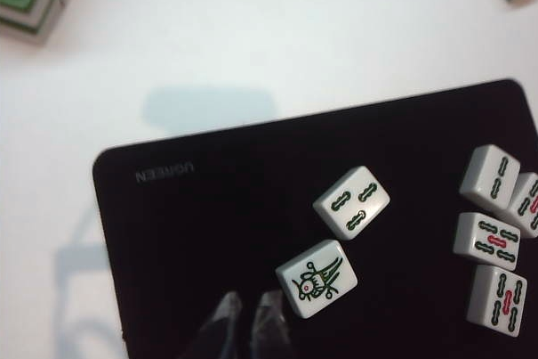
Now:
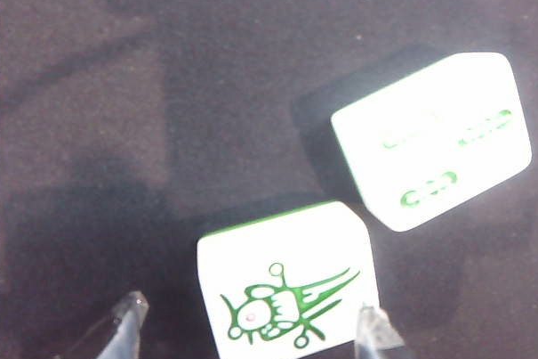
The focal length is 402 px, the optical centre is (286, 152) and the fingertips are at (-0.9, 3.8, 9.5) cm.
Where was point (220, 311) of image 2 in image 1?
[294, 287]
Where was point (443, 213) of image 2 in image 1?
[363, 228]
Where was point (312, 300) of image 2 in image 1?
[327, 275]
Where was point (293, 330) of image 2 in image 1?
[324, 290]
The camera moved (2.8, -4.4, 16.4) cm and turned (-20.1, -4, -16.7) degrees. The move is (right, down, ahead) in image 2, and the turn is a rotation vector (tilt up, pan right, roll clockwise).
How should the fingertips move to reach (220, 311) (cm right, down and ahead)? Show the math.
In image 1: (294, 287)
Lens distortion: small
Corrected for the turn = (294, 287) rotated by (20.1, 4, 16.7) degrees = (304, 144)
Shift in y = 144 − 311 = -167 px
Pixels from centre = 144 − 152 = -8 px
Depth = (focal length × move down − pixels from centre × move ahead) / shift = (402 × (-4.4) − (-8) × 16.4) / (-167) = (-1768.8 − (-131.2)) / (-167) = -1637.6 / (-167) = 9.8 cm
Right of the camera = (x − centre x) × depth / focal length = (220 − 286) × 9.8 / 402 = -1.6 cm
Down from the camera = (y − centre y) × depth / focal length = (311 − 152) × 9.8 / 402 = 3.9 cm
Offset = (right, down, depth) − fingertips = (-1.6, 3.9, 9.8) − (-0.9, 3.8, 9.5) = (-0.7, 0.1, 0.3) cm
Would the fingertips close on that exact spot? yes
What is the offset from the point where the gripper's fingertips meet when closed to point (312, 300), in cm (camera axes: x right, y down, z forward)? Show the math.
In image 1: (327, 275)
Lens distortion: small
Corrected for the turn = (327, 275) rotated by (20.1, 4, 16.7) degrees = (337, 143)
Shift in y = 143 − 300 = -157 px
Pixels from centre = 143 − 152 = -9 px
Depth = (focal length × move down − pixels from centre × move ahead) / shift = (402 × (-4.4) − (-9) × 16.4) / (-157) = (-1768.8 − (-147.6)) / (-157) = -1621.2 / (-157) = 10.3 cm
Right of the camera = (x − centre x) × depth / focal length = (312 − 286) × 10.3 / 402 = 0.7 cm
Down from the camera = (y − centre y) × depth / focal length = (300 − 152) × 10.3 / 402 = 3.8 cm
Offset = (right, down, depth) − fingertips = (0.7, 3.8, 10.3) − (-0.9, 3.8, 9.5) = (1.6, 0.0, 0.8) cm
Would the fingertips close on that exact spot? maybe
